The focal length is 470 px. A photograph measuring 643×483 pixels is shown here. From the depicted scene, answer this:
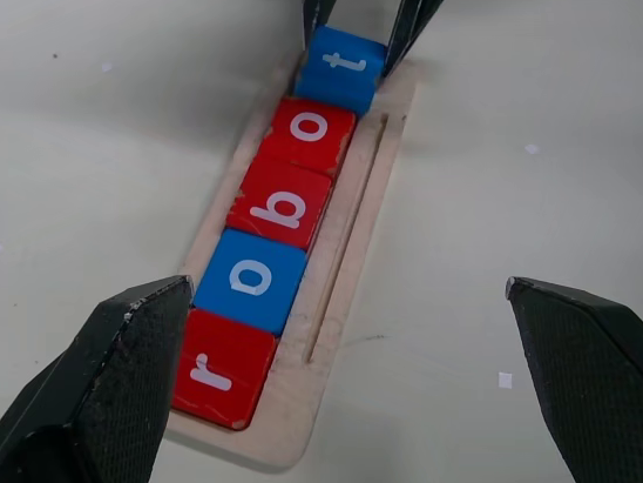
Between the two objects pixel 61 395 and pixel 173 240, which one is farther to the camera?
pixel 173 240

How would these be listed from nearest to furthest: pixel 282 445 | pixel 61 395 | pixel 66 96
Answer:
pixel 61 395 < pixel 282 445 < pixel 66 96

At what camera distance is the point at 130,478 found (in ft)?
0.226

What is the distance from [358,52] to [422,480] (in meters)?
0.154

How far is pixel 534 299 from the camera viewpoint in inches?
3.68

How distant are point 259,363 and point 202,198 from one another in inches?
2.75

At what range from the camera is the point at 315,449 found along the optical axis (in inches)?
5.50

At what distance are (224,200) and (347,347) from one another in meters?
0.071

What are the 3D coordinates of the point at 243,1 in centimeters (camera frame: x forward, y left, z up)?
(22.3, 3.7, 11.5)

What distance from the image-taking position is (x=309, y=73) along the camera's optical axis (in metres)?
0.184

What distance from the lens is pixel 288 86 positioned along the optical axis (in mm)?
200

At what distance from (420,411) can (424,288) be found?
0.138 ft

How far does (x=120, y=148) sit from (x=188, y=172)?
3.1cm

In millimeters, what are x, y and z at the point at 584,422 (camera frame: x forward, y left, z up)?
(75, -43, -30)

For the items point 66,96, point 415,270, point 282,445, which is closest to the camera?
point 282,445

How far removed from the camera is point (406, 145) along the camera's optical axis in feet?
0.621

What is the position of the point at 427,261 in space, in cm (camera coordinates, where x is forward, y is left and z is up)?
(16.8, -3.8, -0.7)

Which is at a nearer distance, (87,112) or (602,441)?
(602,441)

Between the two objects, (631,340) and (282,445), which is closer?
(631,340)

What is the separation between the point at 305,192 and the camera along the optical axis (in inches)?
6.73

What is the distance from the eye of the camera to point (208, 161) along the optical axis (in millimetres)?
185

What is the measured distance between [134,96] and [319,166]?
90 millimetres

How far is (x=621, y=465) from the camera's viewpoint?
0.066 meters
